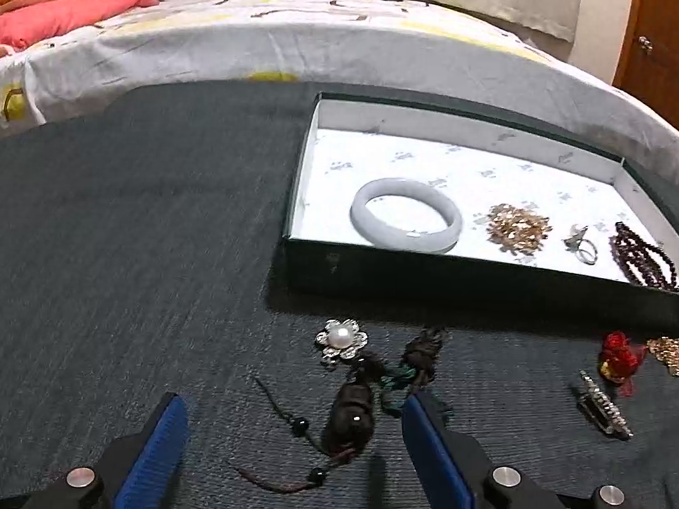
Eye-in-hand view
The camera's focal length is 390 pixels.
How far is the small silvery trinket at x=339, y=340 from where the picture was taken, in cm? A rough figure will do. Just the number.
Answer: 16
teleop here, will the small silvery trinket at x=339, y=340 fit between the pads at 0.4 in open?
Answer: no
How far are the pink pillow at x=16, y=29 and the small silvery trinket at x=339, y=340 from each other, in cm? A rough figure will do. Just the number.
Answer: 123
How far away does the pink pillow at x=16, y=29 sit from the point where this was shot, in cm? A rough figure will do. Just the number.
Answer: 67
